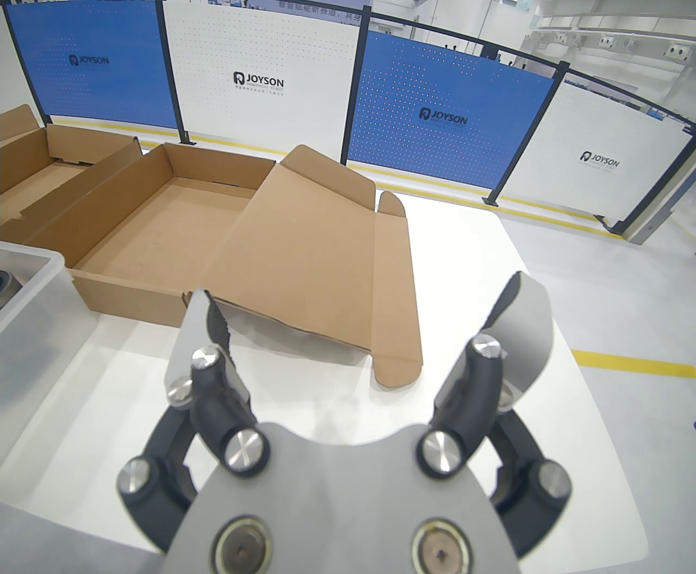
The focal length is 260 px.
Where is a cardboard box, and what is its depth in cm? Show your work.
Pixel: (291, 242)
Opposite edges: (82, 197), (413, 283)
Span in pixels = √((413 - 82)² + (283 - 197)²) = 342 px
Physical span ≈ 48.1 cm
Depth = focal length × physical span / span in pixels = 260 × 48.1 / 342 = 36.6 cm
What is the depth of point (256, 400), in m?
0.26
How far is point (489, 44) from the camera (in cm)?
174.9
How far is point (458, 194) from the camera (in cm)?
240.8
